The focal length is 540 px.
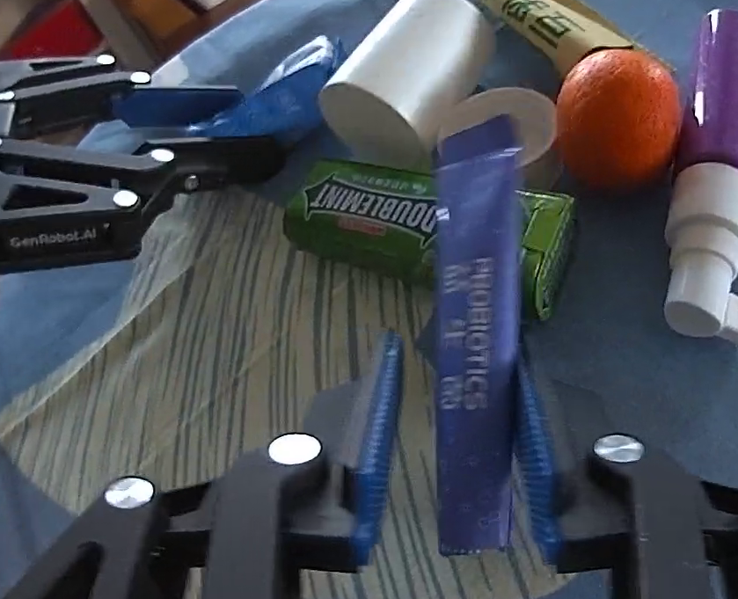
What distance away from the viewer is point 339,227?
151mm

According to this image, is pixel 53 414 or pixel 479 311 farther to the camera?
pixel 53 414

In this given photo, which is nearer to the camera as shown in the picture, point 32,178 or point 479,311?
point 479,311

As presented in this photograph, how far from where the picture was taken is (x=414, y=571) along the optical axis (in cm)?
11.4

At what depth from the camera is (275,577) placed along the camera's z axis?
0.06m

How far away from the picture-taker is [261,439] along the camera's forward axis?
5.77 inches

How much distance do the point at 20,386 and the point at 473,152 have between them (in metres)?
0.21

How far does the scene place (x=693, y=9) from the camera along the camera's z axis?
0.16 metres

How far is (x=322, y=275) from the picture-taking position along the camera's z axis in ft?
0.55

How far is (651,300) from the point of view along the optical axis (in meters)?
0.12

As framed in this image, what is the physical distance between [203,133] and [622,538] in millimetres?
186

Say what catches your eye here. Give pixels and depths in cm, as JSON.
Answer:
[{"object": "green gum pack", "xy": [375, 211], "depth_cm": 14.6}]

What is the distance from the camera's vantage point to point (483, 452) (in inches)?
4.20

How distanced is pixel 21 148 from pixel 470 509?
16.4 cm

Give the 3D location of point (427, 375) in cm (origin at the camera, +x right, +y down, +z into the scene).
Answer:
(1.4, 1.9, 13.7)

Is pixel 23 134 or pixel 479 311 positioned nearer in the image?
pixel 479 311

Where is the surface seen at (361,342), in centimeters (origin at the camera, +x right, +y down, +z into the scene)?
(-0.2, 1.2, 14.9)

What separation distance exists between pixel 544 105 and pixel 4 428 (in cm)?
24.3
